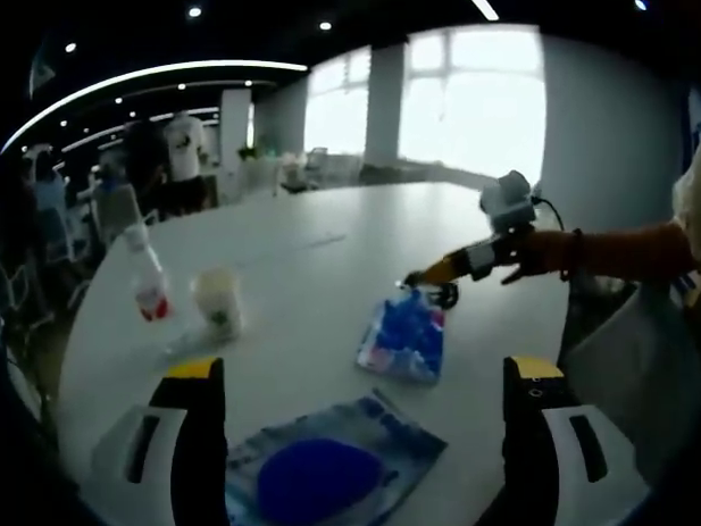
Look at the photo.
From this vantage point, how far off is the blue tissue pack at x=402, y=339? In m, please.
That's 0.293 metres.

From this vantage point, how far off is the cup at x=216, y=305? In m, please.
That's 0.257 metres.

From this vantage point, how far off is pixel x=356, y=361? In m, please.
That's 0.277 metres.

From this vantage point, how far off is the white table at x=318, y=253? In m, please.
That's 0.546 metres.

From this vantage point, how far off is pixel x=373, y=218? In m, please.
That's 0.808 metres.

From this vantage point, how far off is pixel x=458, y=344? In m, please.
That's 0.298 metres.

